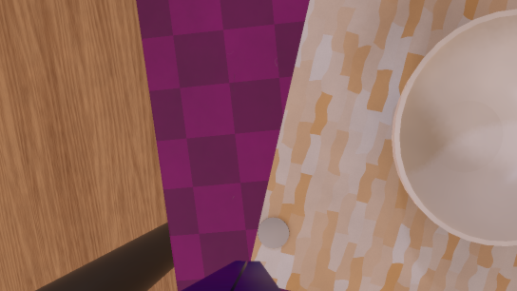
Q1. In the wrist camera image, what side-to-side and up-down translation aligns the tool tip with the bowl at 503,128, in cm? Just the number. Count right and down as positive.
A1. (17.3, -6.1)

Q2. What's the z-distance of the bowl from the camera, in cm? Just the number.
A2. 22.9

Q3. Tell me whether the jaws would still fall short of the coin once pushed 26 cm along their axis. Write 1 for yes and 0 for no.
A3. 0

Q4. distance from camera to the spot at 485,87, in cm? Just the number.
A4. 22.5

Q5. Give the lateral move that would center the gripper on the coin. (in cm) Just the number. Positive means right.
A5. 0.6

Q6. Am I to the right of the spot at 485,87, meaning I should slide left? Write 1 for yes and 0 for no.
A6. 0

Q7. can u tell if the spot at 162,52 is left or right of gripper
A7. left

